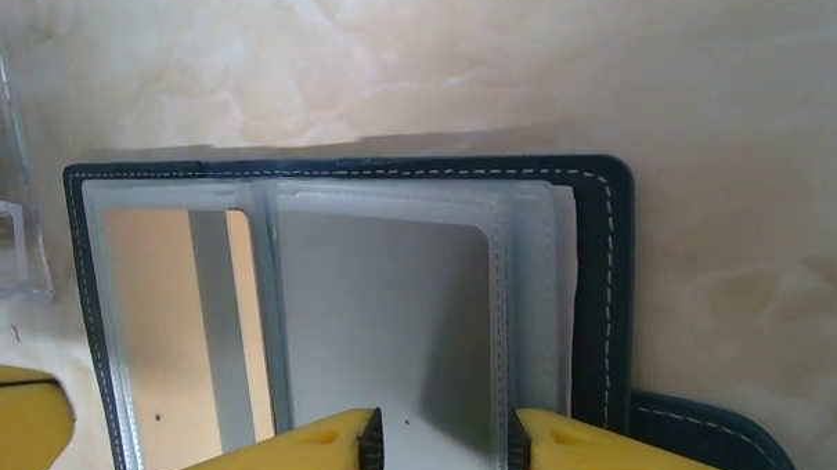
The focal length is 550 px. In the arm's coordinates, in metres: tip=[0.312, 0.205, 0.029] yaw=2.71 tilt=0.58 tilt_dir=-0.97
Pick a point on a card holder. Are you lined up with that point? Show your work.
Card holder: pixel (602, 293)
Going straight down, the gripper lands at: (477, 405)
Offset right in the image ≈ 0.021 m
Offset up in the image ≈ 0.024 m
Image right, in the arm's axes = (cos(yaw), sin(yaw)) = (cos(2.71), sin(2.71)) = (-0.908, 0.418)
Image up, in the arm's axes = (-sin(yaw), cos(yaw)) = (-0.418, -0.908)
Move = offset right × image right + offset up × image up = 0.021 × (-0.908, 0.418) + 0.024 × (-0.418, -0.908) = (-0.029, -0.013) m
New position = tip + move = (0.312, 0.205) + (-0.029, -0.013) = (0.283, 0.192) m
Length of the move = √((-0.029)² + (-0.013)²) = 0.032 m
Lined up (within 0.02 m)? 0.032 ≥ 0.02, so no
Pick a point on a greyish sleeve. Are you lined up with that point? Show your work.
Greyish sleeve: pixel (388, 307)
Going straight down, the gripper lands at: (477, 405)
Offset right in the image ≈ -0.020 m
Offset up in the image ≈ 0.016 m
Image right, in the arm's axes = (cos(yaw), sin(yaw)) = (cos(2.71), sin(2.71)) = (-0.908, 0.418)
Image up, in the arm's axes = (-sin(yaw), cos(yaw)) = (-0.418, -0.908)
Move = offset right × image right + offset up × image up = -0.020 × (-0.908, 0.418) + 0.016 × (-0.418, -0.908) = (0.011, -0.023) m
New position = tip + move = (0.312, 0.205) + (0.011, -0.023) = (0.323, 0.182) m
Length of the move = √(0.011² + (-0.023)²) = 0.025 m
Lined up (within 0.02 m)? 0.025 ≥ 0.02, so no
